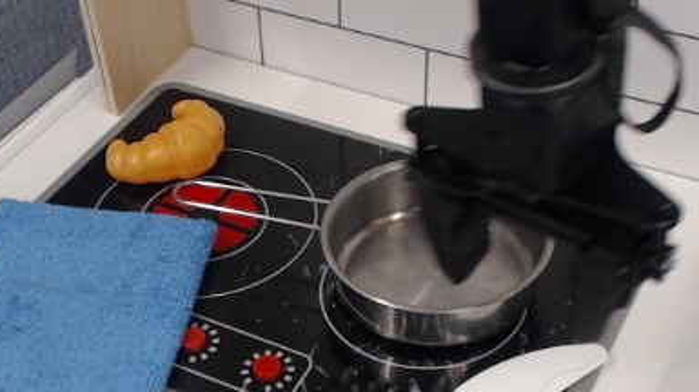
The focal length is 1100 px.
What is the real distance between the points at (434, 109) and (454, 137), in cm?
1.7
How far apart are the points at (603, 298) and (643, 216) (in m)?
0.036
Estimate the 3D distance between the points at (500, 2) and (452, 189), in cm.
8.6
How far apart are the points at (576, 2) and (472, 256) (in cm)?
13.3
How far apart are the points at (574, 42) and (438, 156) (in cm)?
8.0
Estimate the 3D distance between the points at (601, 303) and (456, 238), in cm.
6.3
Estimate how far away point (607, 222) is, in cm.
36.0
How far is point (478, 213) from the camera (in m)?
0.414
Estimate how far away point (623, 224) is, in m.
0.359
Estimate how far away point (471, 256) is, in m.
0.425
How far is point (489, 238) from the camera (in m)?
0.432
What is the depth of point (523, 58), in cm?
32.6
